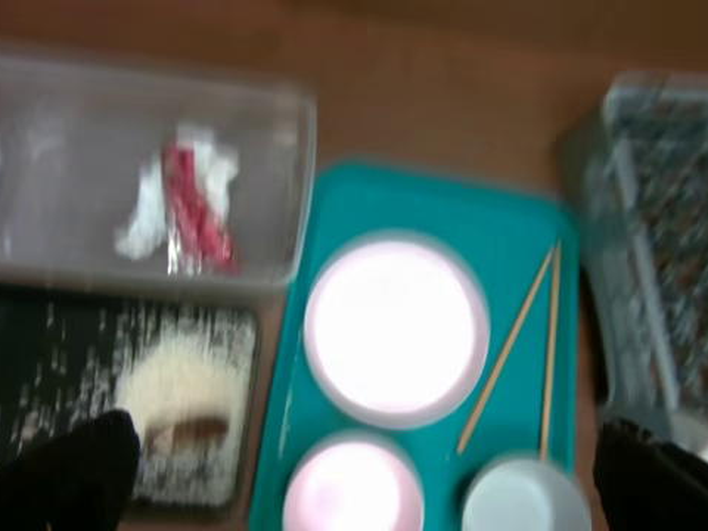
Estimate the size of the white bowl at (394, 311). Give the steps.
Actual size ≈ 18.9 cm
Edges: (396, 239), (396, 428)
Apparent size = 428 − 239 = 189 px
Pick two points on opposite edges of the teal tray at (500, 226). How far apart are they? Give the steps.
Actual size ≈ 30.8 cm
Edges: (281, 342), (574, 388)
Apparent size = √((574 − 281)² + (388 − 342)²) = 297 px
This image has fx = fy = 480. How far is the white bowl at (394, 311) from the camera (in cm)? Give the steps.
Depth = focal length × actual size / apparent size = 480 × 18.9 / 189 = 48.0 cm
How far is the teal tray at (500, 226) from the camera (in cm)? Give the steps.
Depth = focal length × actual size / apparent size = 480 × 30.8 / 297 = 49.8 cm
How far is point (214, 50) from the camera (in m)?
0.563
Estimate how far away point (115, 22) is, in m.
0.556
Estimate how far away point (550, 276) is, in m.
0.538
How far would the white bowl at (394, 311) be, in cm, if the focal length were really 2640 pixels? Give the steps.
Depth = focal length × actual size / apparent size = 2640 × 18.9 / 189 = 264.0 cm
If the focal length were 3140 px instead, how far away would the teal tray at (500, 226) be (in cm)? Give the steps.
Depth = focal length × actual size / apparent size = 3140 × 30.8 / 297 = 325.6 cm
